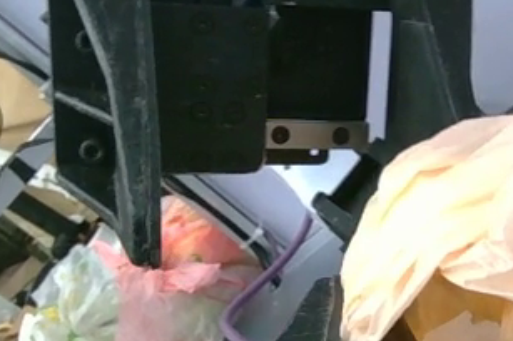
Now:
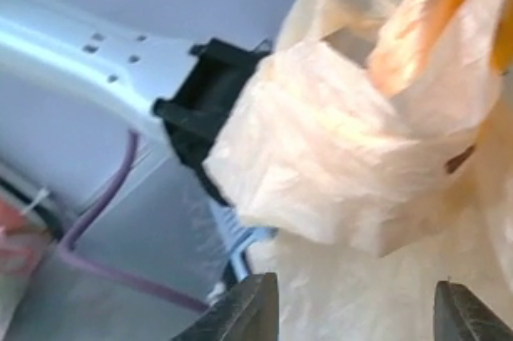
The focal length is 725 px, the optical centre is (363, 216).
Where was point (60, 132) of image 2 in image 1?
[276, 179]
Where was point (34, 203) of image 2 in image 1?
[251, 239]
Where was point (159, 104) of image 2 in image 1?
[319, 198]
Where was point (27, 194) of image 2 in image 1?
[246, 231]
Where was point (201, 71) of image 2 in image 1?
[361, 168]
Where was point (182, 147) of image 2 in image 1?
[340, 235]
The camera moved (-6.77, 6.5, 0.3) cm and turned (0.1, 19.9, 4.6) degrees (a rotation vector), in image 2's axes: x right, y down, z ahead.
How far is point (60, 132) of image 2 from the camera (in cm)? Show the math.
In image 1: (276, 179)
Lens distortion: small
With the camera's turn undone = (276, 179) rotated by (-0.1, -19.9, -4.6) degrees = (-5, 195)
Shift in x = -5 - 60 = -65 px
Pixels from centre = -5 - 363 = -368 px
Depth = (focal length * move right - pixels from centre * move ahead) / shift = (725 * (-6.77) - (-368) * 0.3) / (-65) = (-4908.25 - (-110.4)) / (-65) = -4797.85 / (-65) = 73.8 cm
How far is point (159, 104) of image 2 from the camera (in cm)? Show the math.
In image 1: (319, 198)
Lens distortion: small
With the camera's turn undone = (319, 198) rotated by (-0.1, -19.9, -4.6) degrees = (49, 212)
Shift in x = 49 - 159 = -110 px
Pixels from centre = 49 - 363 = -314 px
Depth = (focal length * move right - pixels from centre * move ahead) / shift = (725 * (-6.77) - (-314) * 0.3) / (-110) = (-4908.25 - (-94.2)) / (-110) = -4814.05 / (-110) = 43.8 cm
